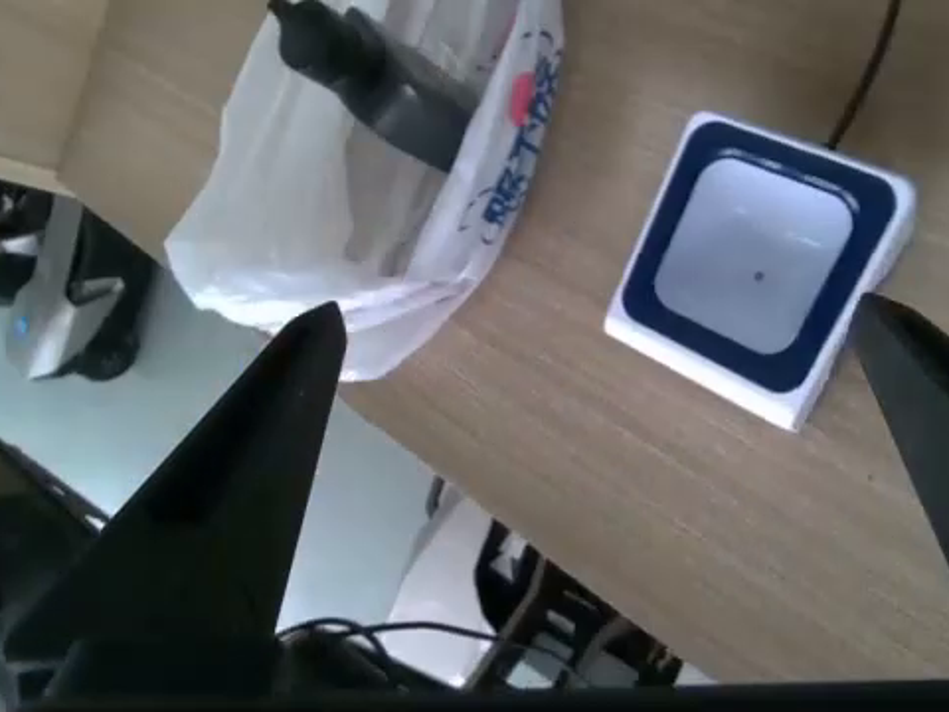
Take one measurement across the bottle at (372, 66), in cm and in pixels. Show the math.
Actual size ≈ 4.2 cm
Opposite edges: (345, 104), (391, 40)
Apparent size = √((391 − 345)² + (104 − 40)²) = 79 px
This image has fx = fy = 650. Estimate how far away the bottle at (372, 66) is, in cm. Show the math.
Distance = focal length × actual size / apparent size = 650 × 4.2 / 79 = 34.6 cm
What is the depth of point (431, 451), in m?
0.40
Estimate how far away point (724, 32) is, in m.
0.34
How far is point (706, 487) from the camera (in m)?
0.32
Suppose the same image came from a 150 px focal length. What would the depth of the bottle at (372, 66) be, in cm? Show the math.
Distance = focal length × actual size / apparent size = 150 × 4.2 / 79 = 8.0 cm
